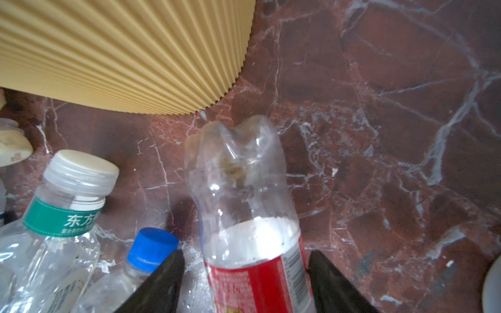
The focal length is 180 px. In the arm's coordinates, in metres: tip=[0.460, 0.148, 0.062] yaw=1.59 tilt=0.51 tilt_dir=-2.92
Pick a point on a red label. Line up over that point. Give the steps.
Red label: at (270, 287)
Spot straight below the gripper: (241, 258)
Offset right in the image: about 0.015 m
Offset up in the image: about -0.003 m
Image right, in the arm's axes = (cos(yaw), sin(yaw)) = (cos(1.59), sin(1.59)) = (-0.019, 1.000)
Image up, in the arm's axes = (-sin(yaw), cos(yaw)) = (-1.000, -0.019)
Move = offset right * image right + offset up * image up = 0.015 * (-0.019, 1.000) + (-0.003) * (-1.000, -0.019) = (0.003, 0.015) m
New position = tip + move = (0.460, 0.148) + (0.003, 0.015) = (0.463, 0.163) m
Length of the move = sqrt(0.003^2 + 0.015^2) = 0.015 m
Lined up before the move (within 0.02 m)? 0.015 < 0.02, so yes
